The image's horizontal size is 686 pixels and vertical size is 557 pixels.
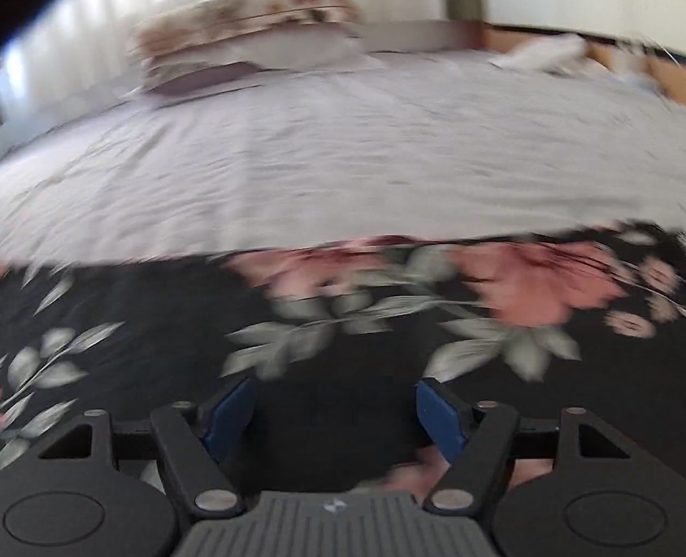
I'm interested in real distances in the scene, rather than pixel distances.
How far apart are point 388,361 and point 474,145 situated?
0.34 meters

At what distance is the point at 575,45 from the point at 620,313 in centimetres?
110.0

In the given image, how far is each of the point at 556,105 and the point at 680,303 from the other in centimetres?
52.4

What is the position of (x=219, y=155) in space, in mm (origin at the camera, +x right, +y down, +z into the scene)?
(-162, -164, 501)

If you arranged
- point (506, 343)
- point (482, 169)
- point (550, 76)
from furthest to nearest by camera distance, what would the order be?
1. point (550, 76)
2. point (482, 169)
3. point (506, 343)

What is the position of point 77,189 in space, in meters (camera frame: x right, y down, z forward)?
(-0.393, -0.134, 0.498)

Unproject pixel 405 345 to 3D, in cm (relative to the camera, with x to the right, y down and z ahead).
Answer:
(3.0, 3.2, 19.0)

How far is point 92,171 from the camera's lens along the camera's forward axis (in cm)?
56.9

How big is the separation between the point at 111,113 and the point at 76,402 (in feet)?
4.82

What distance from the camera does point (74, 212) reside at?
41.9cm

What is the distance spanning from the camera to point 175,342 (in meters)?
0.21

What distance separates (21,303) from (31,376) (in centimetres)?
10.6

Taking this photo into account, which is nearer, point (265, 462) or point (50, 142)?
point (265, 462)

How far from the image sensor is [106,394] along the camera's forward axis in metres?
0.18

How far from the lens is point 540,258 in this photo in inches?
8.90

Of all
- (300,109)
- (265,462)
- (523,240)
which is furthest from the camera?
(300,109)

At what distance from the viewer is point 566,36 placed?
963mm

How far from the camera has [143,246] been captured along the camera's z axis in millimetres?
313

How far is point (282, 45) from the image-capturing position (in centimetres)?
105.3

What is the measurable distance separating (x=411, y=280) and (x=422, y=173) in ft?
0.59

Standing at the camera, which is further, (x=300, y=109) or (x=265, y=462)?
(x=300, y=109)

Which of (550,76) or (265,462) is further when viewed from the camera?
(550,76)

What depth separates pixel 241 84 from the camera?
1075 millimetres
